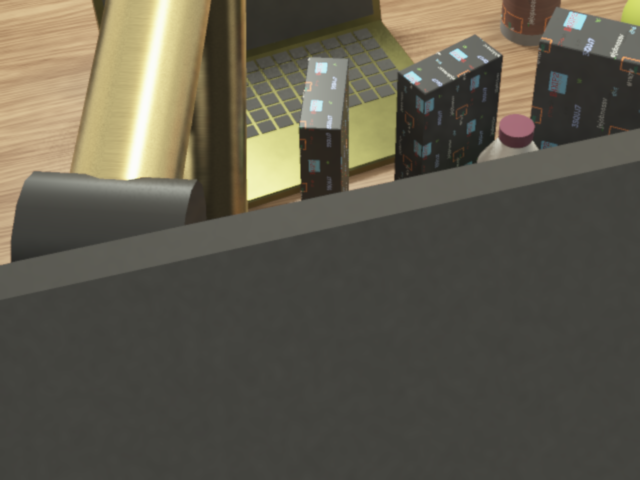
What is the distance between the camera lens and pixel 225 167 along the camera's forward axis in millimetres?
1076

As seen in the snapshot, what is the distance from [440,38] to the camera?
1.556m

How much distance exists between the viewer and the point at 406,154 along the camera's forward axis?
1.296 meters

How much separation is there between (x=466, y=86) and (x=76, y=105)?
45.0 cm

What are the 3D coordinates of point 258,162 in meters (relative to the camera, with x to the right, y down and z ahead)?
(-0.061, -0.076, 1.406)

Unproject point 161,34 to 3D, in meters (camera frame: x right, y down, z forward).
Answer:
(-0.090, -0.117, 0.810)

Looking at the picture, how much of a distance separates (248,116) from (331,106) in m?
0.257

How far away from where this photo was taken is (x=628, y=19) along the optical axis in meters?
1.496

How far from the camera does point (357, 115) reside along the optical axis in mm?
1452

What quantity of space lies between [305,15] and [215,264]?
0.943 metres

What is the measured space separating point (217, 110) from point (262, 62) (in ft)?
1.541

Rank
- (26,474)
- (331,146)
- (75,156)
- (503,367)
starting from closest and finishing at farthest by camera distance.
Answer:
(26,474) < (503,367) < (75,156) < (331,146)

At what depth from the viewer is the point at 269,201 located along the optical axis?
1380 millimetres

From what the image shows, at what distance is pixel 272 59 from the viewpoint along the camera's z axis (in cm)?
151.7

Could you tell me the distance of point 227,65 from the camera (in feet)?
3.408

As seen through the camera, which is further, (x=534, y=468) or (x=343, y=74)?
(x=343, y=74)

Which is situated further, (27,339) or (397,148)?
(397,148)
